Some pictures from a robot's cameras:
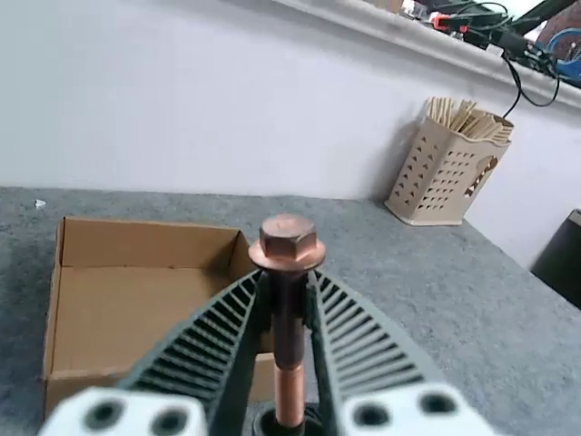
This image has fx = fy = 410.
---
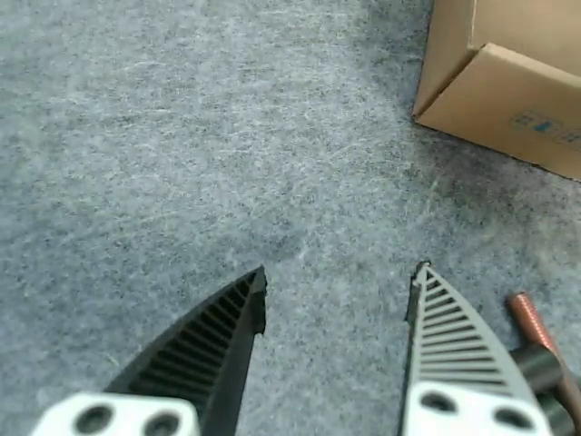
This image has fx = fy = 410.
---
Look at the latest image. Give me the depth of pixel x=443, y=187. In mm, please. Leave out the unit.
190
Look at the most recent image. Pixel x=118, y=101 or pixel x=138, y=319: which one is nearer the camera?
pixel x=138, y=319
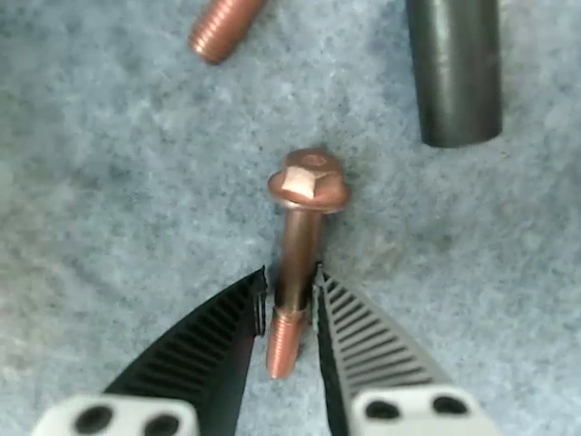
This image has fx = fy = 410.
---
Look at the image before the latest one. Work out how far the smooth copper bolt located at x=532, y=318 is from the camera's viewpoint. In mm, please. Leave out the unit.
171
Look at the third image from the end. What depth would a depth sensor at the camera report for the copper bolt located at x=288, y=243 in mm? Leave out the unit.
111
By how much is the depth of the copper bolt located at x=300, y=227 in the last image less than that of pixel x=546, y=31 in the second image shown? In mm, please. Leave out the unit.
123
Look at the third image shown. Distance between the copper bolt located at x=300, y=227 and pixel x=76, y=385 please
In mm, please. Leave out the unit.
98
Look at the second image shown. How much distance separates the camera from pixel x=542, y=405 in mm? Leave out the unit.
155
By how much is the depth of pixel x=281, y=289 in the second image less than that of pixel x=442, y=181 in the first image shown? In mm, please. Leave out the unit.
465
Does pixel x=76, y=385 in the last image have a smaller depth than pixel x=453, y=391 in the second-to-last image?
nope
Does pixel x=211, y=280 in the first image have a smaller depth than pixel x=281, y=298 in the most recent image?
nope
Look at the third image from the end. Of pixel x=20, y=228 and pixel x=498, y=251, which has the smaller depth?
pixel x=20, y=228
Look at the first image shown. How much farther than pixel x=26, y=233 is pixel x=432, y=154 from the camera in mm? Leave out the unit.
239
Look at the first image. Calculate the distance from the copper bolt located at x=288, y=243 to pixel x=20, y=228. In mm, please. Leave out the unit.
357
